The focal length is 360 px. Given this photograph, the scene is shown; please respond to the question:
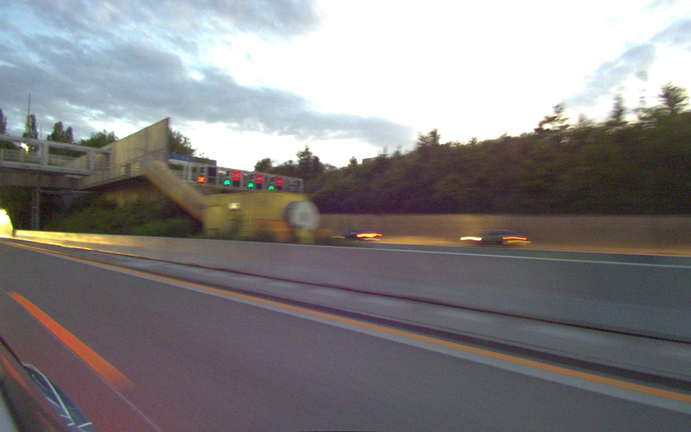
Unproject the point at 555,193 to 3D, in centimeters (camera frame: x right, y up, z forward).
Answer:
(1959, 191, 3264)

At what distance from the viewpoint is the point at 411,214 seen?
134 ft

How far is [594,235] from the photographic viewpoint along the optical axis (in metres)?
28.1

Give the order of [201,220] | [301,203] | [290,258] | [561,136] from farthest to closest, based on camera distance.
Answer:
[561,136] > [201,220] > [301,203] > [290,258]

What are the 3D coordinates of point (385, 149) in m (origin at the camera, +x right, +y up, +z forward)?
(7.13, 9.95, 56.50)

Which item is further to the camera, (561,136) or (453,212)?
(561,136)

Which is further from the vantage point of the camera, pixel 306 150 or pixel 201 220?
pixel 306 150

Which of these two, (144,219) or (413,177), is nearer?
(144,219)

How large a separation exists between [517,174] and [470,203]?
609cm

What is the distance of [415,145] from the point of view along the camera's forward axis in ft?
165

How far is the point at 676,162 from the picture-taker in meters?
31.8

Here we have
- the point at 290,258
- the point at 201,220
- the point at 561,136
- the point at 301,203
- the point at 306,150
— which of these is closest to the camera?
the point at 290,258

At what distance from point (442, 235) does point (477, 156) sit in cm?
1177

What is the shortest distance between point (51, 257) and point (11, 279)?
741 cm

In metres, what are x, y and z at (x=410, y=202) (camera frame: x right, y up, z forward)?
(8.43, 1.43, 42.94)

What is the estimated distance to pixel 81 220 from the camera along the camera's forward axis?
30293mm

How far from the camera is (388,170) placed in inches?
2102

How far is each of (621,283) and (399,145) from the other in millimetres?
55440

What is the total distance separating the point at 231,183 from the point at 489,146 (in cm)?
3367

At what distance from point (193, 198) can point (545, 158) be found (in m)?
31.8

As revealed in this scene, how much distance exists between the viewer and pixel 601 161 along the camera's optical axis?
3130 cm

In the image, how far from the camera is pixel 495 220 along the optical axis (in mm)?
33167

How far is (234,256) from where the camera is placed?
1006 cm
